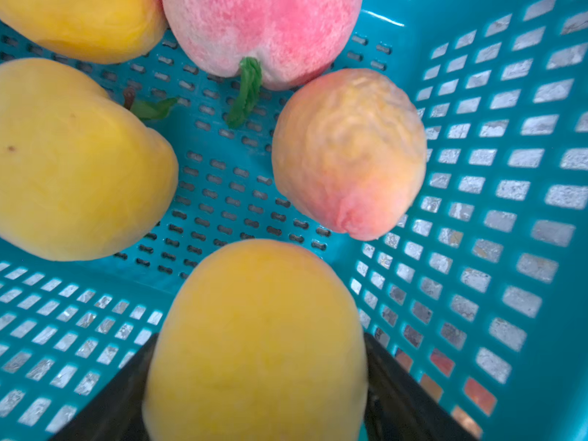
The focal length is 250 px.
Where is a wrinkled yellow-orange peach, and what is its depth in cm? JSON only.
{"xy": [348, 149], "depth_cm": 9.0}
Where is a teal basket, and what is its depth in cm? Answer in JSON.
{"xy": [486, 290], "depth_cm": 8.4}
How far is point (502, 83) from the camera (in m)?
0.10
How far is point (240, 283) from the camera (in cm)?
7.6
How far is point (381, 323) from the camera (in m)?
0.12
